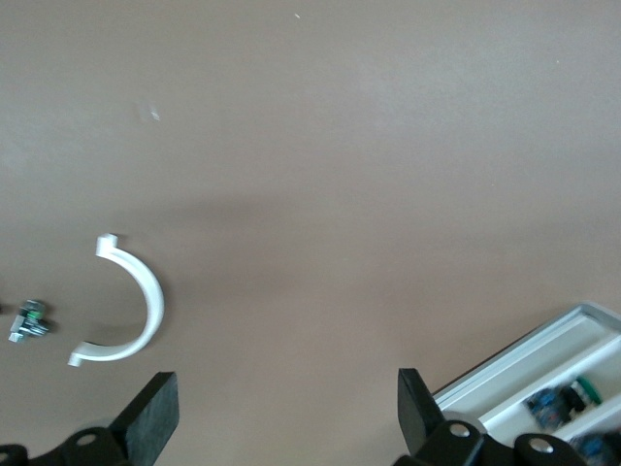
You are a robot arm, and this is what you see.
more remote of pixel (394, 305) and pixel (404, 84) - Pixel (394, 305)
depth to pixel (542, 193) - 0.50 meters
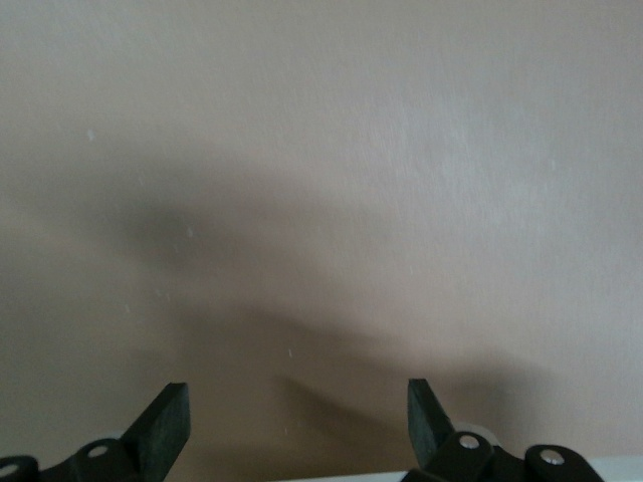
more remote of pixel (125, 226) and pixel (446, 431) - Pixel (125, 226)
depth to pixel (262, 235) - 0.19 meters
